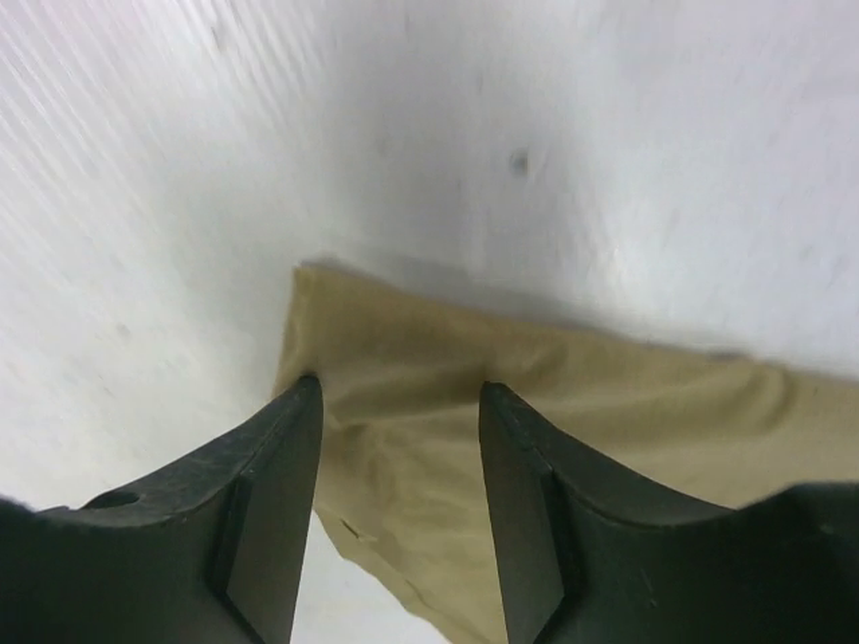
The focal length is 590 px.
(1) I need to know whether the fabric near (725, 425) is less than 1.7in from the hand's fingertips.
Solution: no
